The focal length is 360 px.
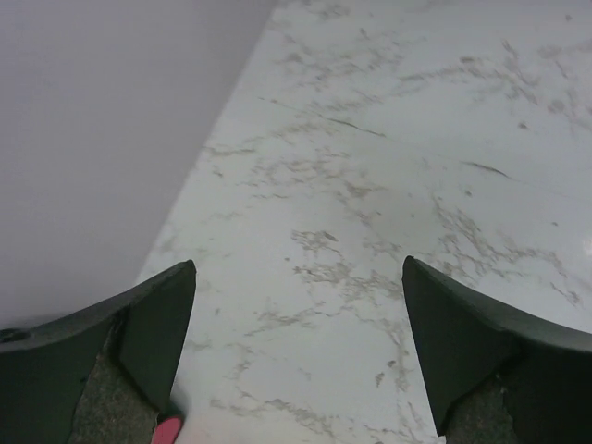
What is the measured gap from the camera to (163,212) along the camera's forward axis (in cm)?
56.1

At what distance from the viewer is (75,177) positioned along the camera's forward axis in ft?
1.411

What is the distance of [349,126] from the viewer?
453mm

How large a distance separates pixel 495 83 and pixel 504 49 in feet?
0.131

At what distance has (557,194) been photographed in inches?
13.07

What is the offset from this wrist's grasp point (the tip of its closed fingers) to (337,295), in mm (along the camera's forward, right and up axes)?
(262, 42, -63)

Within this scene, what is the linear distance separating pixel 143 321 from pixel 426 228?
1.086ft

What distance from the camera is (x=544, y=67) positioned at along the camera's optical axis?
1.184 ft

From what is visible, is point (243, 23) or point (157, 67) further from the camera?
point (243, 23)

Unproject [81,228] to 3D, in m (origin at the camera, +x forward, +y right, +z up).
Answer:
(0.466, -0.285, -0.006)

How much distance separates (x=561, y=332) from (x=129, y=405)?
0.107 meters

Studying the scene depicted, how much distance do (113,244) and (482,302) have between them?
522mm

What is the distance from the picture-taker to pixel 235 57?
1.788ft

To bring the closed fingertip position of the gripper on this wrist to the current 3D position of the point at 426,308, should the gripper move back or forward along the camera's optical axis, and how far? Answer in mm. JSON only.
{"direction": "back", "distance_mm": 27}

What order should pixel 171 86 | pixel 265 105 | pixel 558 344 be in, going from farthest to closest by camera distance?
pixel 265 105 → pixel 171 86 → pixel 558 344

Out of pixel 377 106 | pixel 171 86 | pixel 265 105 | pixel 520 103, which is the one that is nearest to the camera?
pixel 520 103

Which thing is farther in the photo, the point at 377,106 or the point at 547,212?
the point at 377,106

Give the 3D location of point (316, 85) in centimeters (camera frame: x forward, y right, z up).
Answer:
(49.0, 2.1, 18.7)

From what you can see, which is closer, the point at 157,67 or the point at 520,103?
the point at 520,103

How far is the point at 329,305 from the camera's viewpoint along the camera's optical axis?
412mm

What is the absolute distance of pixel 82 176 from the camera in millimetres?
437

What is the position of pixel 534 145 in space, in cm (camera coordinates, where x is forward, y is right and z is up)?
(35.0, 22.7, 7.6)

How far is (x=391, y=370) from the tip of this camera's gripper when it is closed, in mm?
270

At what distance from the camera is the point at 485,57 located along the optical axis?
1.284 ft

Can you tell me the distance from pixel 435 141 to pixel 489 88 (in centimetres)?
7.7

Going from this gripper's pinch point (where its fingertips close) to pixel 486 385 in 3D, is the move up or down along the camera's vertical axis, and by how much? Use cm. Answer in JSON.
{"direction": "down", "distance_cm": 1.9}

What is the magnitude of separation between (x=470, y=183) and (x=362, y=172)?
0.392 ft
